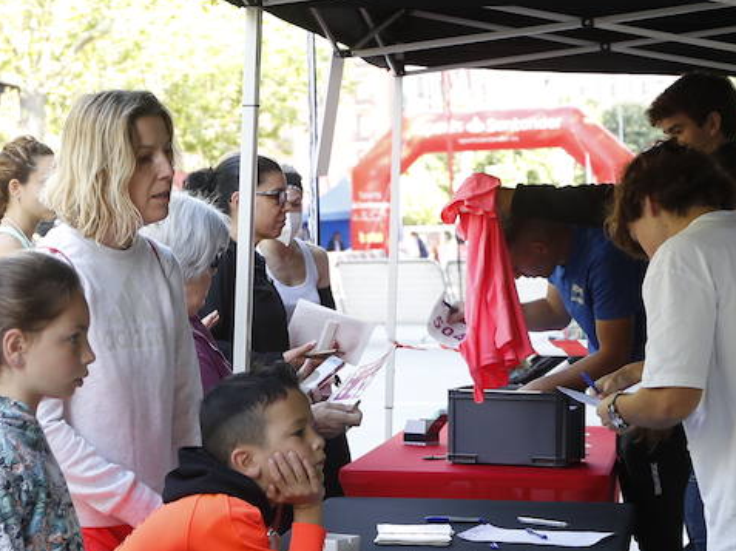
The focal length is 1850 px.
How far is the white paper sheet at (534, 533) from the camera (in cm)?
409.8
